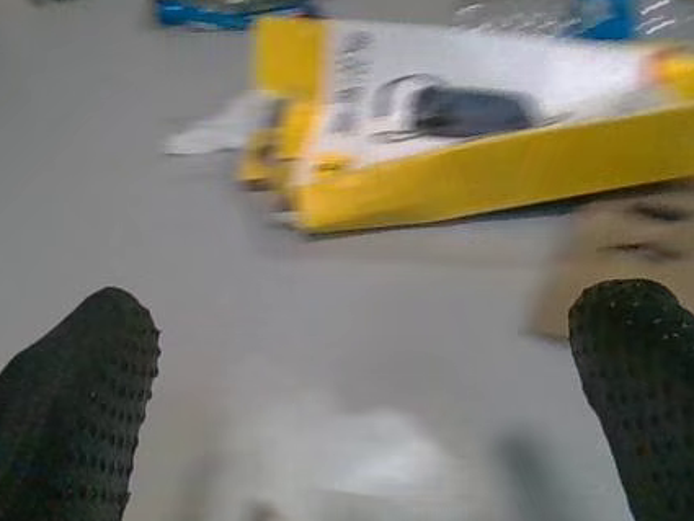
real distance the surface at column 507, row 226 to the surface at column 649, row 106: 7.8 cm.
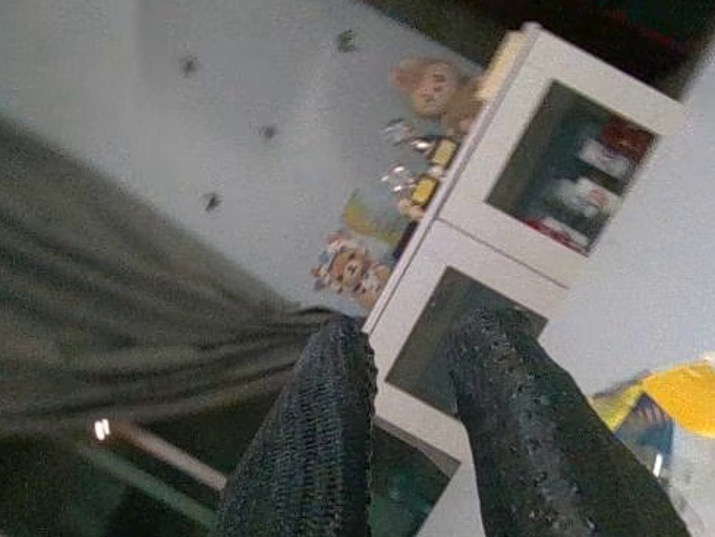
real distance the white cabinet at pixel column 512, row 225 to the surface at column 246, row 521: 98.5 cm.
